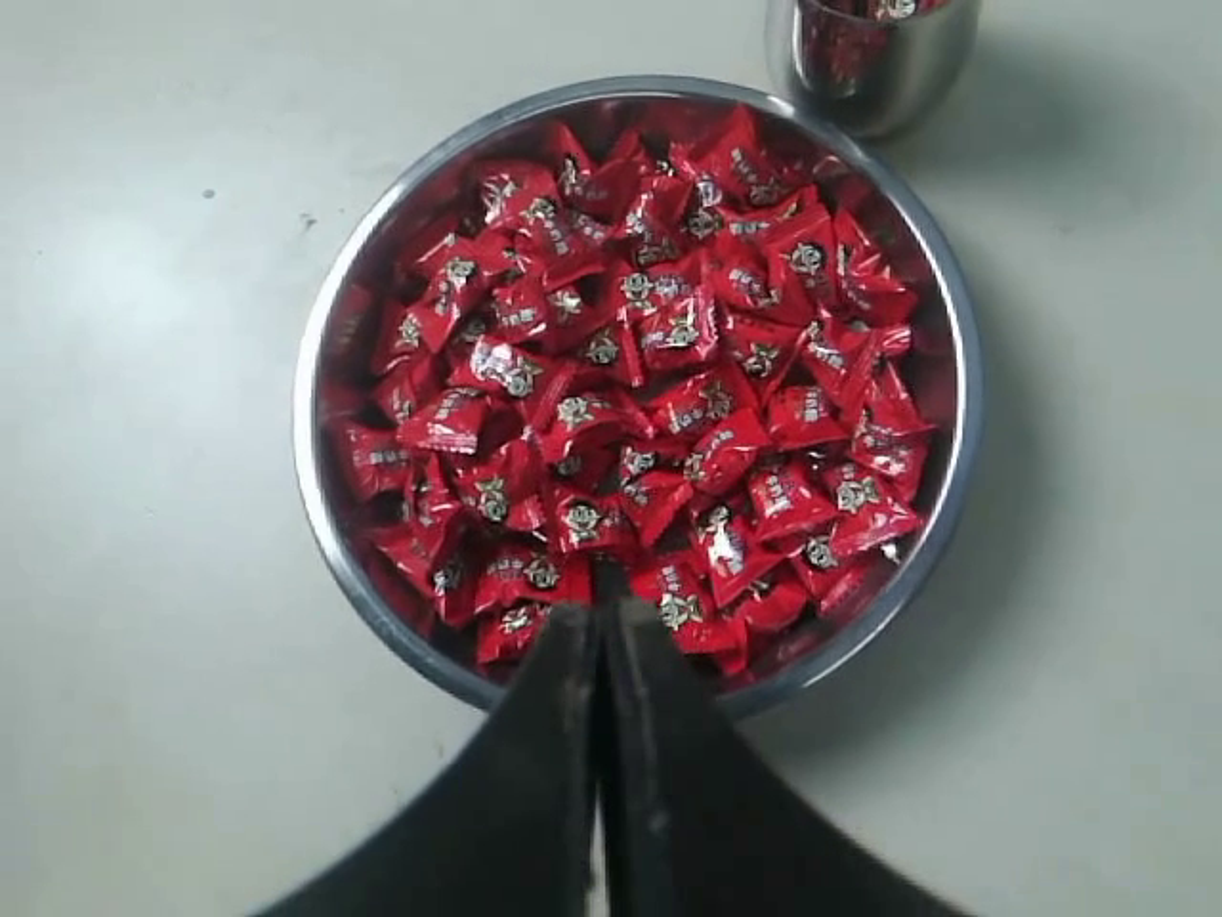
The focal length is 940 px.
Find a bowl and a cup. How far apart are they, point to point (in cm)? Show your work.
Bowl: at (944, 377), depth ≈ 31.1 cm
Cup: at (871, 65), depth ≈ 31.4 cm
Difference in the image plane ≈ 10.6 cm
Depth difference = 31.4 − 31.1 = 0.3 cm
Distance = √(difference in the image plane² + depth difference²) = √(10.6² + 0.3²) = 10.6 cm
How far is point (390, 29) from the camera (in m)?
0.423
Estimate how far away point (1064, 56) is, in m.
0.367
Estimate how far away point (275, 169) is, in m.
0.411
